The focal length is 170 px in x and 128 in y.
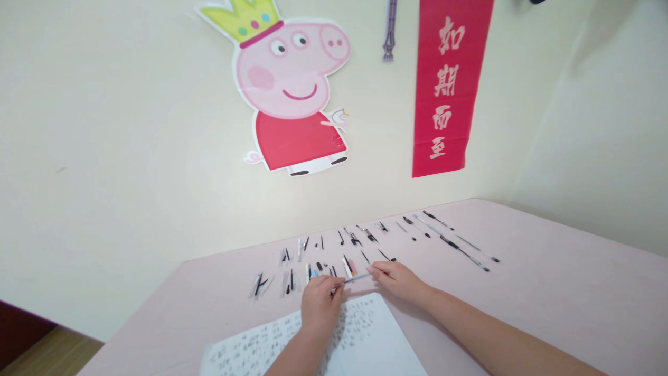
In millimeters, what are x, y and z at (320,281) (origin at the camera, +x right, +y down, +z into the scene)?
(-28, 257, 338)

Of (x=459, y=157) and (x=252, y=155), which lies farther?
(x=459, y=157)

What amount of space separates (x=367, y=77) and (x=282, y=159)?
350mm

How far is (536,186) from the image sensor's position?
676 millimetres

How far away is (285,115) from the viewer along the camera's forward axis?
41.3 centimetres

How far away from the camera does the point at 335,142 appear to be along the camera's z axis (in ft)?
1.563

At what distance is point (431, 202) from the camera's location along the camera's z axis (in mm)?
690

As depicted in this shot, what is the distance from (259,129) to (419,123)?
0.464m

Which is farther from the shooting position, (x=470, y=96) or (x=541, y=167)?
(x=541, y=167)

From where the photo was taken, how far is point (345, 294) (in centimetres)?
37.3

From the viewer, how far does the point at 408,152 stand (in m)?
0.554

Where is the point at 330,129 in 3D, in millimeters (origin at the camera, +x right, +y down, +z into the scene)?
(-9, -213, 456)

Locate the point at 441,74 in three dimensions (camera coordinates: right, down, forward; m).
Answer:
(0.291, -0.408, 0.456)

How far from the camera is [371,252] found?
49.0 cm

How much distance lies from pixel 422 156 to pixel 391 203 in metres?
0.254

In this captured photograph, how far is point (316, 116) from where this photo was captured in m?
0.432

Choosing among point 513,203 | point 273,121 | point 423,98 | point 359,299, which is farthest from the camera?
point 513,203

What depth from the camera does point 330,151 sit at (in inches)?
19.20

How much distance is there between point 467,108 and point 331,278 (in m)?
0.737

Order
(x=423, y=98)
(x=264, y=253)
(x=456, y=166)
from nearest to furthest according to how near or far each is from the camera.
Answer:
(x=423, y=98)
(x=264, y=253)
(x=456, y=166)

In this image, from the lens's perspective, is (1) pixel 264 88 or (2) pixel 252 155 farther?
(2) pixel 252 155

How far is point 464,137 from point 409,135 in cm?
21.5

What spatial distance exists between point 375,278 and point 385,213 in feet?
1.198
